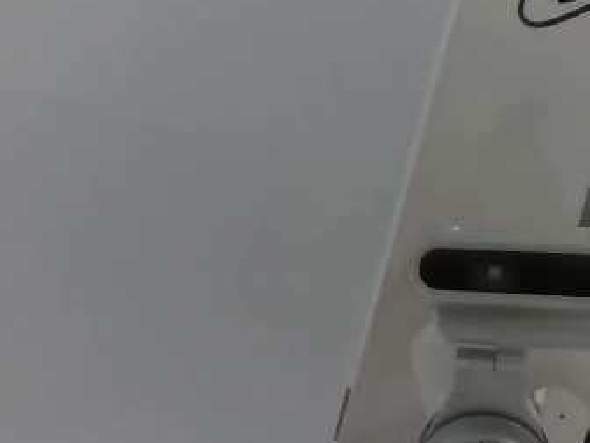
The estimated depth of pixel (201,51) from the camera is seventy-nine centimetres.
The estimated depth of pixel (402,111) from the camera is seventy-eight centimetres.
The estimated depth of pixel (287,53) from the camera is seventy-eight centimetres.
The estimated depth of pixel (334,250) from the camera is eighty centimetres.
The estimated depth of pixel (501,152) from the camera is one hundred sixty-two centimetres.
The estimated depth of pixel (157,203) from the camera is eighty centimetres.
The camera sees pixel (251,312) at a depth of eighty centimetres.
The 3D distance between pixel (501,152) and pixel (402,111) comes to eighty-seven centimetres.
